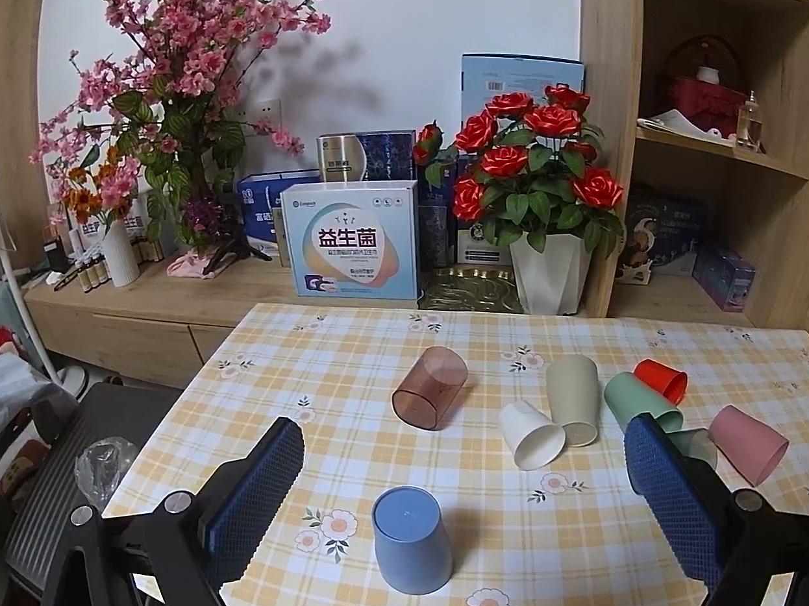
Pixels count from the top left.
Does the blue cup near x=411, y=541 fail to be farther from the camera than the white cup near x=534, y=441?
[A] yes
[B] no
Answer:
A
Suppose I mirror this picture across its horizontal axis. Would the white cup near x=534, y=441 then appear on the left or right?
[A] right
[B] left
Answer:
A
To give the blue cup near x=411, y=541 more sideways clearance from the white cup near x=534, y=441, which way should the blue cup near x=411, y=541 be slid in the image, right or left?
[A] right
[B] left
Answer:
B
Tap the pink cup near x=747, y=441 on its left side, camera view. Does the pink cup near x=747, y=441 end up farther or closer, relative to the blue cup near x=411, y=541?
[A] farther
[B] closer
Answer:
A
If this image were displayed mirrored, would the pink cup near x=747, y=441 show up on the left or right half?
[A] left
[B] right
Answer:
A
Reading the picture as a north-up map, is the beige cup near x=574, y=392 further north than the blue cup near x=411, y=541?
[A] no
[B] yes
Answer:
B
